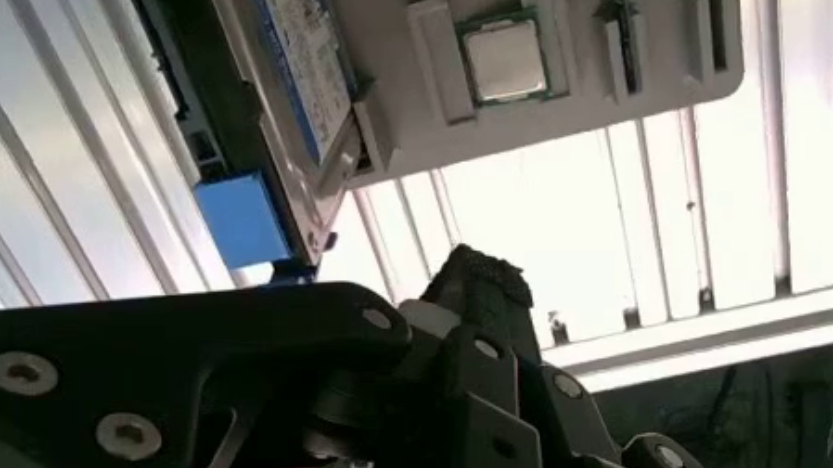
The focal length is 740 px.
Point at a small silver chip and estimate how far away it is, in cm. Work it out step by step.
Pixel: (503, 52)
Endpoints: (498, 23), (513, 100)
Apparent size = √((513 − 498)² + (100 − 23)²) = 78 px
Physical size ≈ 3.2 cm
Distance = focal length × physical size / apparent size = 740 × 3.2 / 78 = 30.4 cm
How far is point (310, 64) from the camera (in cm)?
25.5
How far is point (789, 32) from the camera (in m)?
0.323
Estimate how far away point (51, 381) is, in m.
0.076
